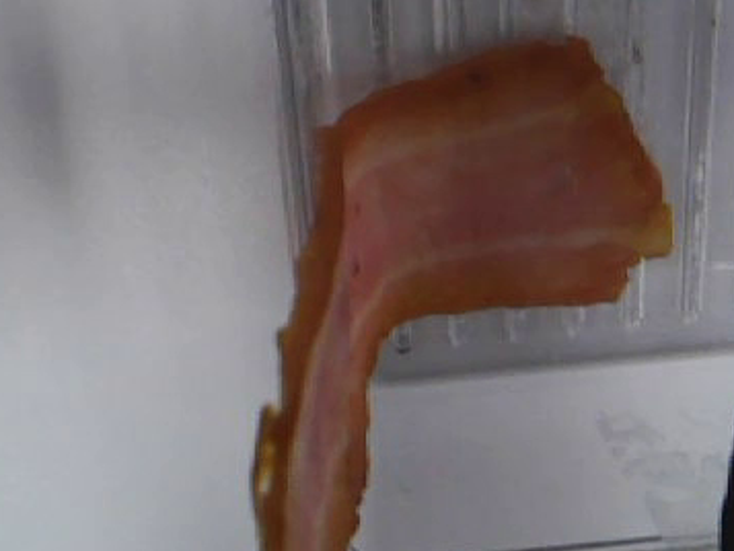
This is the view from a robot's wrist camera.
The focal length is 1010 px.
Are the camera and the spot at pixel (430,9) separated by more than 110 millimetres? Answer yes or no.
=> Yes
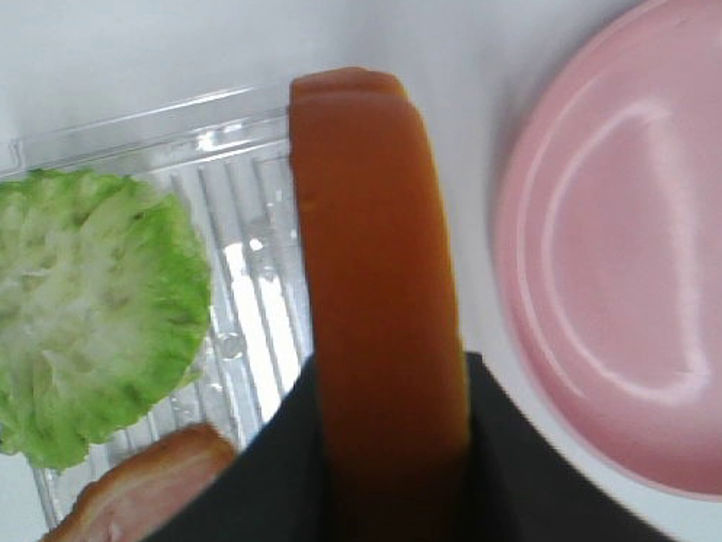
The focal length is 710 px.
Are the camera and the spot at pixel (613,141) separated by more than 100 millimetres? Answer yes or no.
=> Yes
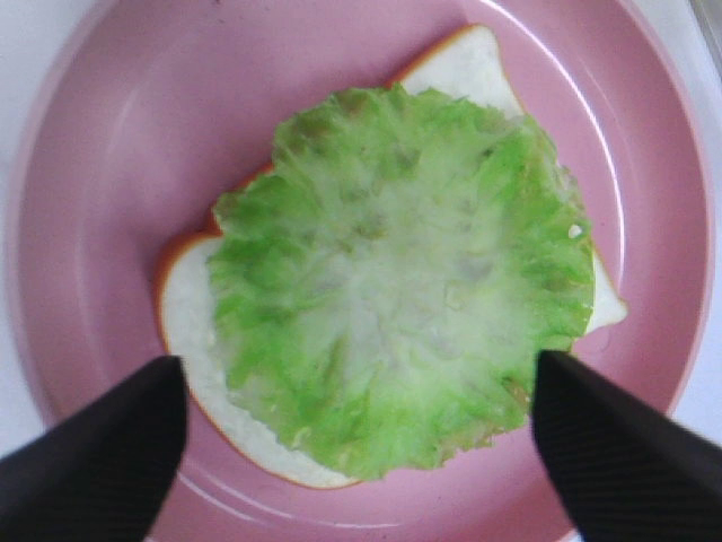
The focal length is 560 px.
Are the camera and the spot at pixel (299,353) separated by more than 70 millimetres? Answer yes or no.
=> Yes
